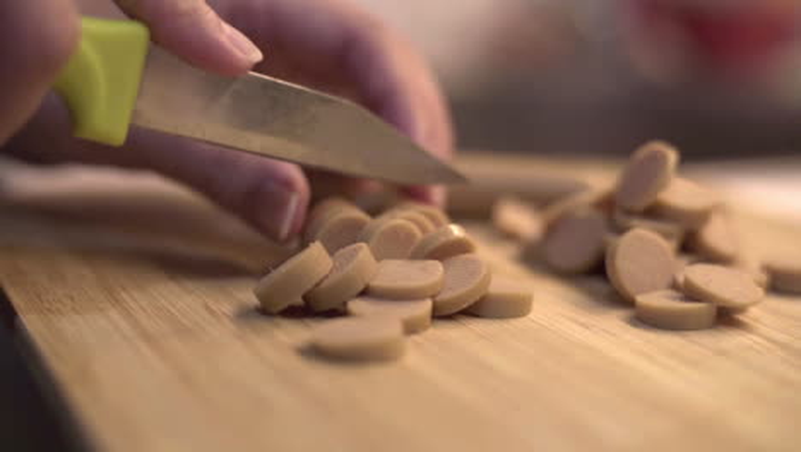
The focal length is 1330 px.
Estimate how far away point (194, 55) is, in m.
0.30
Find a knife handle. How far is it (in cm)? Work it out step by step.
Position in the image: (105, 77)
Edges: (91, 139), (115, 21)
Apparent span = √((115 - 91)² + (139 - 21)²) = 120 px
Physical span ≈ 2.7 cm
Distance from the camera = focal length × physical span / apparent span = 1330 × 2.7 / 120 = 29.9 cm
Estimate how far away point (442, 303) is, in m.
0.31
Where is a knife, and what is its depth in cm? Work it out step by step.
Position in the image: (228, 110)
Edges: (64, 69), (464, 178)
Apparent span = √((464 - 64)² + (178 - 69)²) = 415 px
Physical span ≈ 9.9 cm
Distance from the camera = focal length × physical span / apparent span = 1330 × 9.9 / 415 = 31.7 cm
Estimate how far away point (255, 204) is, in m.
0.36
